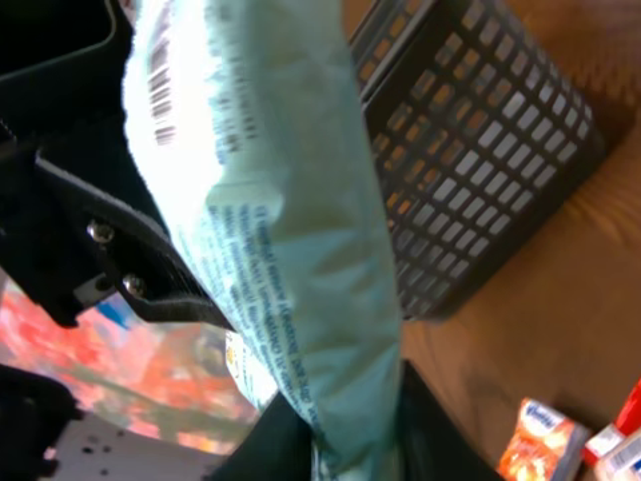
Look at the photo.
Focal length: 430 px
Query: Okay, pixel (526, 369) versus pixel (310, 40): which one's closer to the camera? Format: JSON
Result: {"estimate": "pixel (310, 40)"}
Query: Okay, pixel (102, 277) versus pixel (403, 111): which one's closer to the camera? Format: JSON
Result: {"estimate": "pixel (102, 277)"}
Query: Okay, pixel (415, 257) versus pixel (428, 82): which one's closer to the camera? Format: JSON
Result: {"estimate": "pixel (428, 82)"}
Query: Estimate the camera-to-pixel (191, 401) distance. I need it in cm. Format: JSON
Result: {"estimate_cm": 114.0}
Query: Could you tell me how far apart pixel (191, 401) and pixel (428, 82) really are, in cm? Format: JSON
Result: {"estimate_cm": 102.8}
